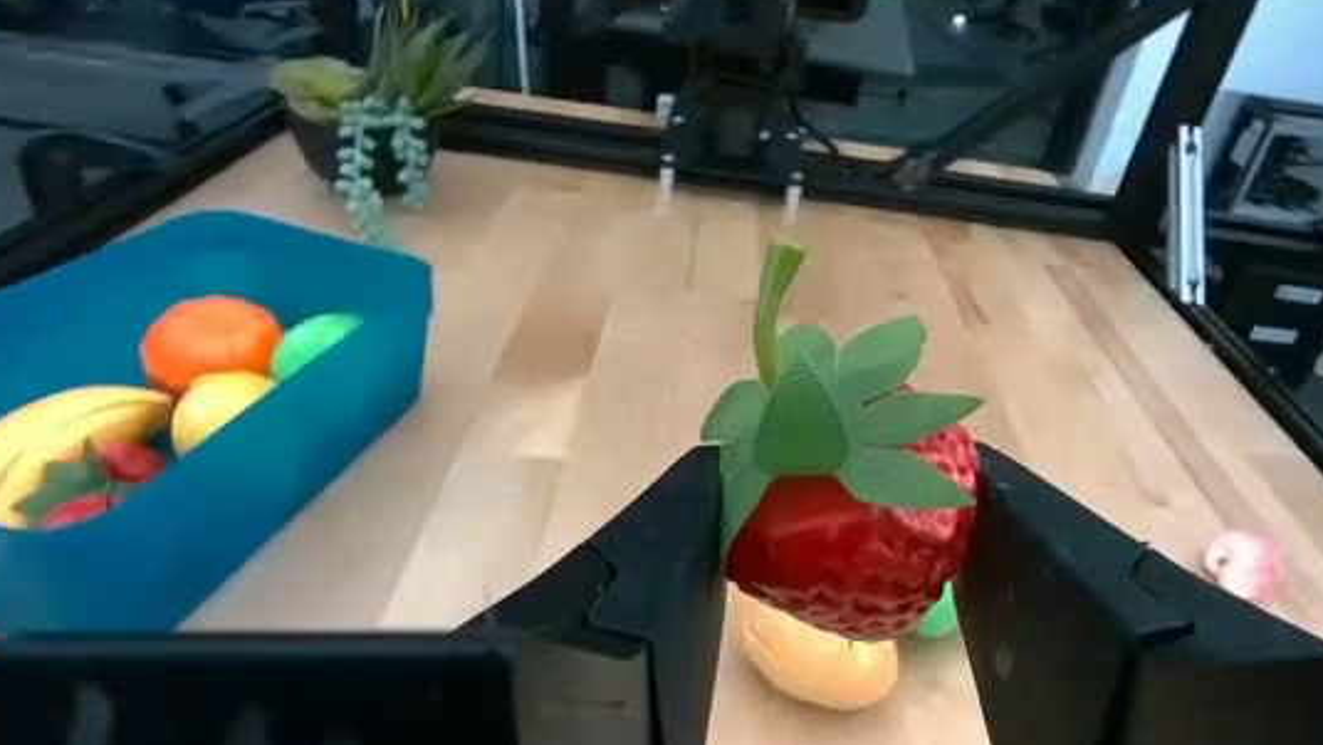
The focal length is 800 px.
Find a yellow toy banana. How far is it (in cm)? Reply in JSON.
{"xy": [97, 417], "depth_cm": 30.0}
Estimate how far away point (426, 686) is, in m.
0.035
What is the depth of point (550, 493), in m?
0.346
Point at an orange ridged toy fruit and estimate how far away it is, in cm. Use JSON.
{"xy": [211, 335], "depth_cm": 34.0}
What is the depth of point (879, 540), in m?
0.085
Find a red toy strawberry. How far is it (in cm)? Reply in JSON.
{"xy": [849, 456], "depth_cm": 8.9}
